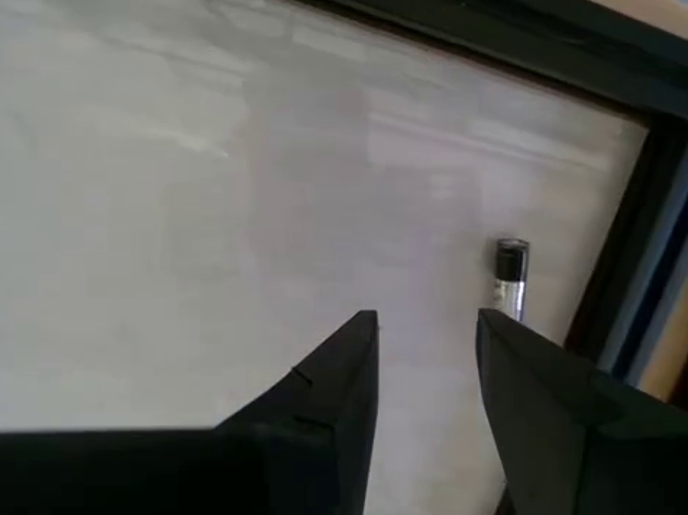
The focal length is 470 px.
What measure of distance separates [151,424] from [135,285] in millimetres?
49

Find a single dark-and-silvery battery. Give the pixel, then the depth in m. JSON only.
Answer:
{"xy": [510, 277], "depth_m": 0.152}

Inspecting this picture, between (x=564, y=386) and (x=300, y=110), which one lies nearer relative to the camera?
(x=564, y=386)

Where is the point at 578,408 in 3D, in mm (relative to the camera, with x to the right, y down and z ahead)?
(32, 20, 61)

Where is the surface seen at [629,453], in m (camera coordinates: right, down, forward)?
(0.032, 0.022, 0.049)

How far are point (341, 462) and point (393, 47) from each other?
0.12m

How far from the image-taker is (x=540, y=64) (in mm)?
127

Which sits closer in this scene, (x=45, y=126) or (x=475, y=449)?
(x=45, y=126)

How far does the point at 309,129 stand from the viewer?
0.460 ft

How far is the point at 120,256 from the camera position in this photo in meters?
0.15

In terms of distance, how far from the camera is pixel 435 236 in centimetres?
15.1

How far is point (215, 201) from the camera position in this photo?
0.14 m

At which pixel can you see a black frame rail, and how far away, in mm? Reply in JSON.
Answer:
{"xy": [646, 272], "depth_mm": 145}

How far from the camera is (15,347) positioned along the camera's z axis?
0.15 metres

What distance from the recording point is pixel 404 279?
15.5cm

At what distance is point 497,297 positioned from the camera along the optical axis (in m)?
0.16

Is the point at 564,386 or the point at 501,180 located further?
the point at 501,180

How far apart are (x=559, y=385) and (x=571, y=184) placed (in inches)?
4.05

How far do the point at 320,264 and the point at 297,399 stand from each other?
88 mm
